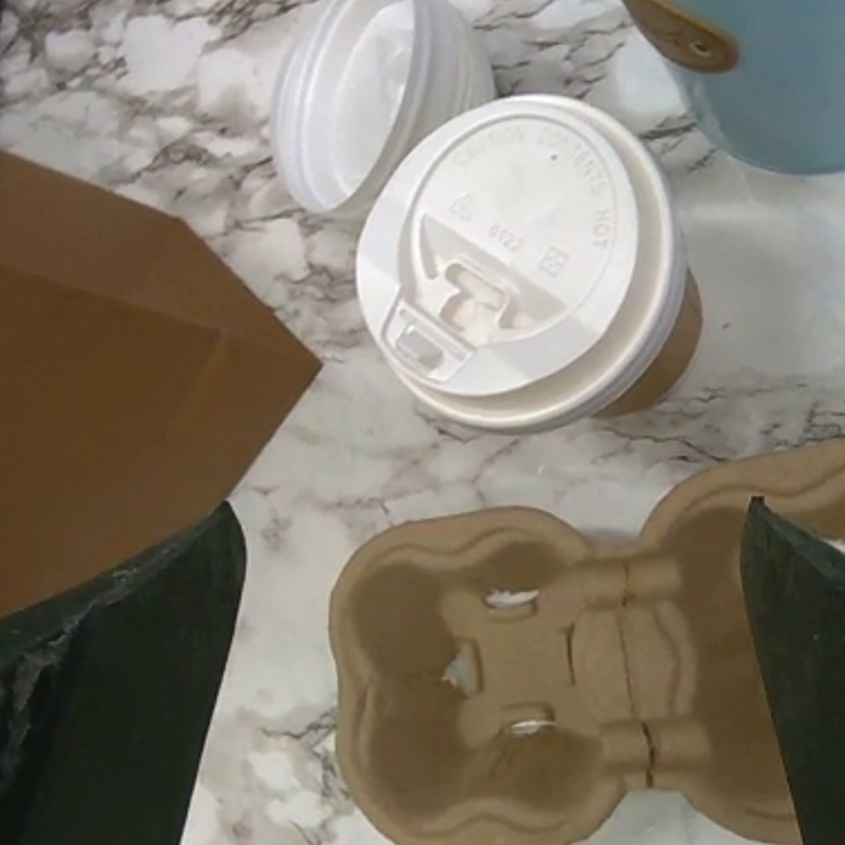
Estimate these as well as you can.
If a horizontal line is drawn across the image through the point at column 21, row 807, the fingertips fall above it.
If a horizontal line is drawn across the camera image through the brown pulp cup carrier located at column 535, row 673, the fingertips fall above it.
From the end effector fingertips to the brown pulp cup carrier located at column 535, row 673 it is 7.0 inches.
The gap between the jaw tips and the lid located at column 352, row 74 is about 9.6 inches.
